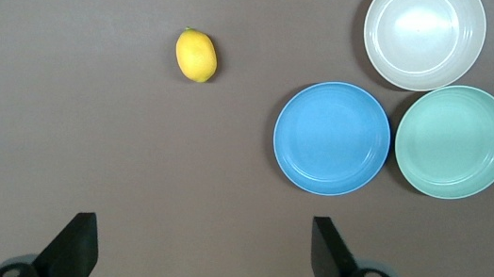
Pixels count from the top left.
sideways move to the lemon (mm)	left: 43
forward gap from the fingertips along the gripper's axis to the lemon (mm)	417
